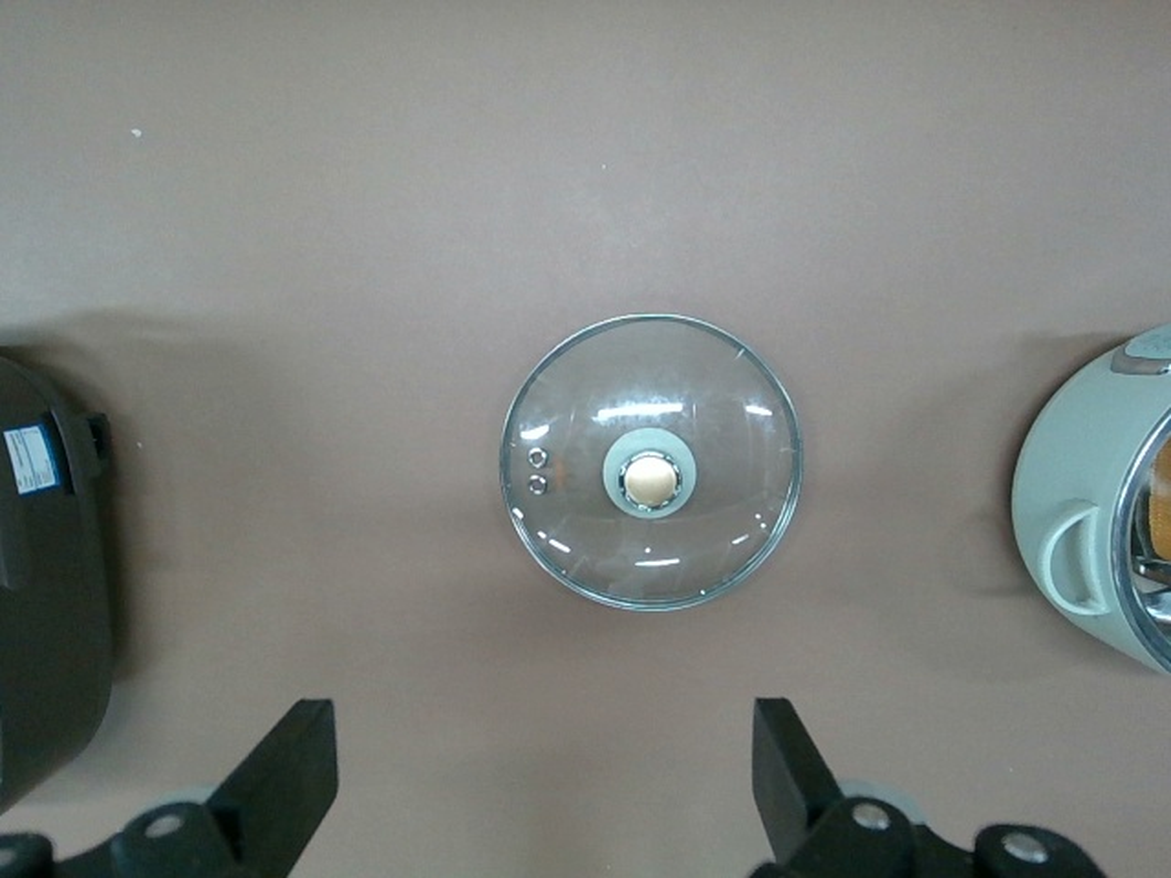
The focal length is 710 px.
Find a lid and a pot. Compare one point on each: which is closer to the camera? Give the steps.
Lid: at (650, 485), depth: about 53.5 cm
Pot: at (1080, 531), depth: about 45.5 cm
Depths: 45.5 < 53.5
Closer: pot
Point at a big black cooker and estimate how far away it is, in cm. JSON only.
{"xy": [48, 566], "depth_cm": 49.7}
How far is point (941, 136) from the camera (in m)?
0.520
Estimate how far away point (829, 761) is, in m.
0.599
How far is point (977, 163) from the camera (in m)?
0.522
